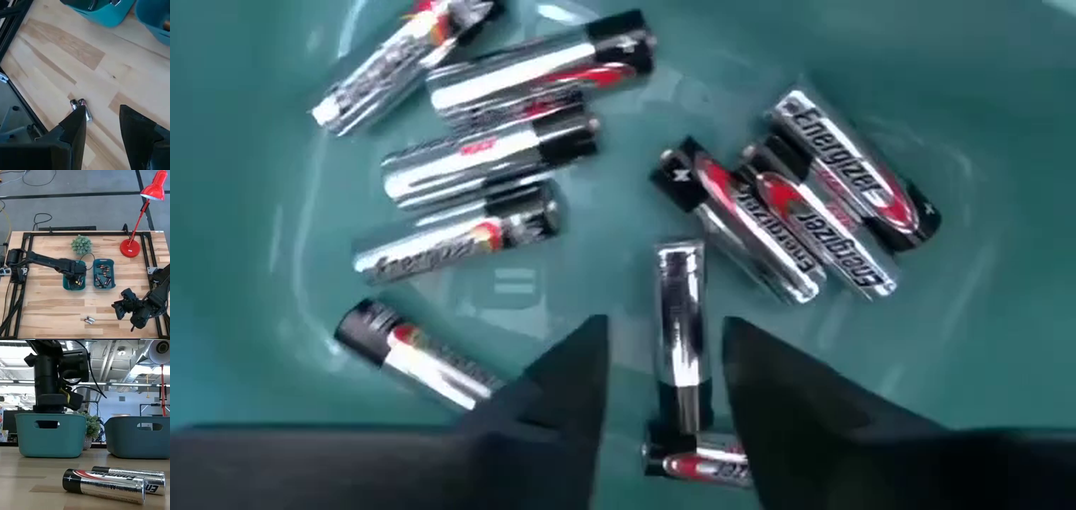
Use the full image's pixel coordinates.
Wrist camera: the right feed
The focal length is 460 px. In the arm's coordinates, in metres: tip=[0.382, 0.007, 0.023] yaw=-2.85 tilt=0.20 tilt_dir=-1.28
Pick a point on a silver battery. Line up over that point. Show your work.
Silver battery: pixel (681, 319)
Spot straight below the gripper: (667, 331)
Gap right in the picture ~ 0.004 m
Gap up in the picture ~ 0.004 m
Picture right, in the arm's axes = (cos(yaw), sin(yaw)) = (cos(-2.85), sin(-2.85)) = (-0.958, -0.287)
Picture up, in the arm's axes = (-sin(yaw), cos(yaw)) = (0.287, -0.958)
Move = gap right * picture right + gap up * picture up = 0.004 * (-0.958, -0.287) + 0.004 * (0.287, -0.958) = (-0.003, -0.005) m
Goal = tip + move = (0.382, 0.007) + (-0.003, -0.005) = (0.379, 0.002) m
Length of the move = sqrt((-0.003)**2 + (-0.005)**2) = 0.006 m
Lined up to begin with (within 0.02 m)? 0.006 < 0.02, so yes
